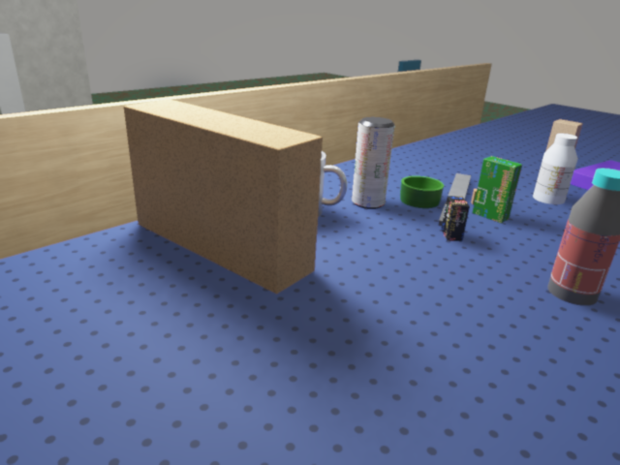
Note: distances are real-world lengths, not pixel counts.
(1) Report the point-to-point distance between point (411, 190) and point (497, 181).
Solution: 12.7 centimetres
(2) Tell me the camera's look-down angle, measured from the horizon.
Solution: 26°
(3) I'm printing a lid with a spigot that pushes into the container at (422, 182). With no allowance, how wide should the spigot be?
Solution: 6.0 centimetres
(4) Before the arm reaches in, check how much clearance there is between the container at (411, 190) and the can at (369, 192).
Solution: 2.9 centimetres
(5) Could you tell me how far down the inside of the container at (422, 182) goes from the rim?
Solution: 2.9 centimetres
